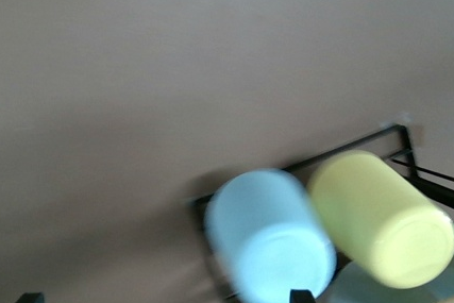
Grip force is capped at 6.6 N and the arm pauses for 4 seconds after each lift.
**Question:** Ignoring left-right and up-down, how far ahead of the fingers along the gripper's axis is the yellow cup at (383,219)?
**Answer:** 3.7 in

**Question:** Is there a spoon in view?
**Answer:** No, none in view

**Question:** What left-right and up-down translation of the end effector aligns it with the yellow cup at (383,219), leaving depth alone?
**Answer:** right: 5.0 in and up: 0.2 in

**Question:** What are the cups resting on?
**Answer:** They are resting on a black rack.

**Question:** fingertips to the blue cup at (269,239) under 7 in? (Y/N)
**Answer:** Y

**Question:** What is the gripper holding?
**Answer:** Nothing that can be seen

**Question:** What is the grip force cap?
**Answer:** 6.6 N

